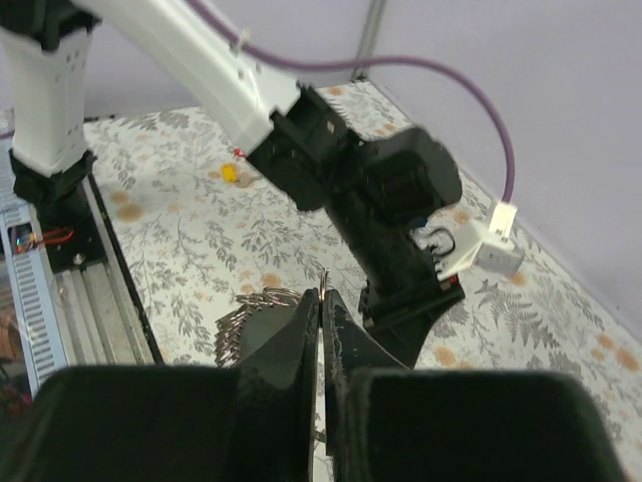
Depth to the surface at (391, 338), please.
The distance from the camera to the surface at (391, 338) is 391 mm.

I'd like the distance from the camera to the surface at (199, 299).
Looking through the camera, the surface at (199, 299) is about 560 mm away.

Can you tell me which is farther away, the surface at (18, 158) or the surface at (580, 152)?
Between the surface at (580, 152) and the surface at (18, 158), the one that lies farther from the camera is the surface at (580, 152).

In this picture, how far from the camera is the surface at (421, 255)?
The scene depth at the surface at (421, 255) is 362 mm.

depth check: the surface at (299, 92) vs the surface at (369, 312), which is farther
Of the surface at (299, 92) and the surface at (369, 312), the camera is farther from the surface at (369, 312).

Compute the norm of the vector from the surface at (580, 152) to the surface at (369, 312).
From the surface at (580, 152) to the surface at (369, 312) it is 559 mm.

